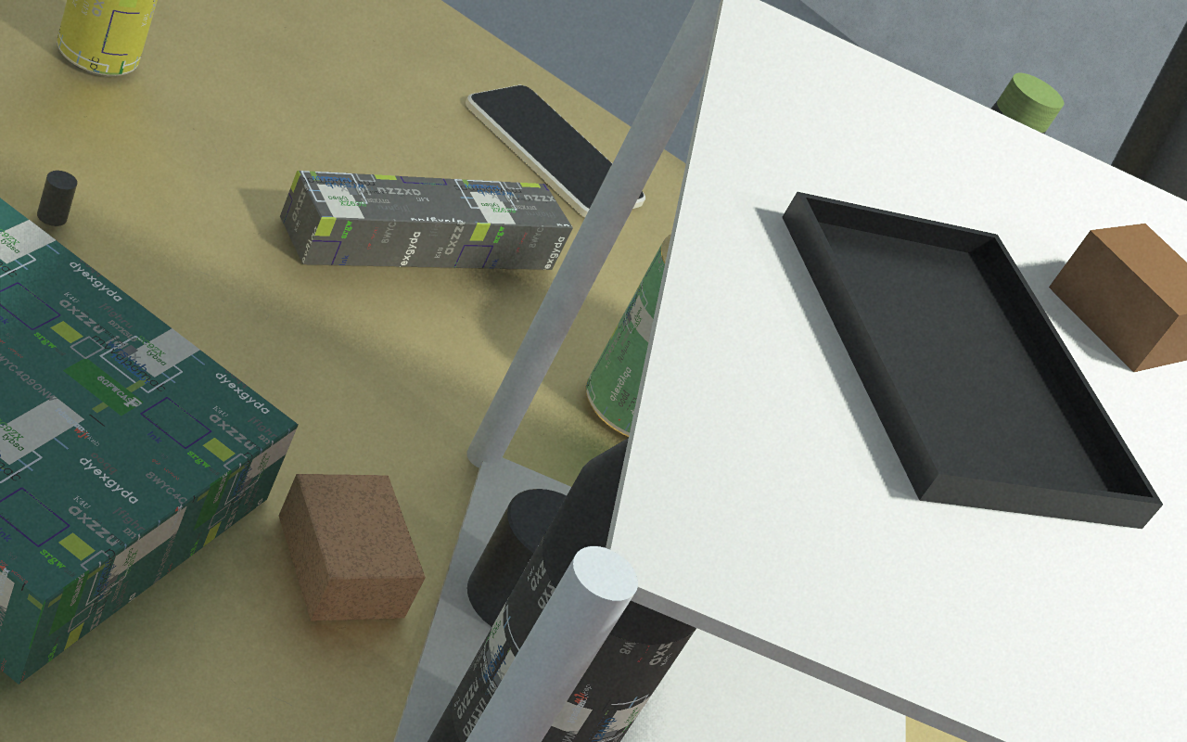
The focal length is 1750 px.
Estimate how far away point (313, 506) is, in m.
0.875
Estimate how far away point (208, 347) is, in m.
0.981
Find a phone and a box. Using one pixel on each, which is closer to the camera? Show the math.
Phone: at (544, 143), depth ≈ 127.5 cm
Box: at (423, 222), depth ≈ 108.8 cm
Compare the depths: 108.8 < 127.5
Closer to the camera: box
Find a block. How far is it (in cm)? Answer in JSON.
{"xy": [1129, 294], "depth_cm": 69.6}
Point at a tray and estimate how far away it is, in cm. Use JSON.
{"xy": [966, 367], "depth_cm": 64.4}
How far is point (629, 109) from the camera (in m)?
3.345
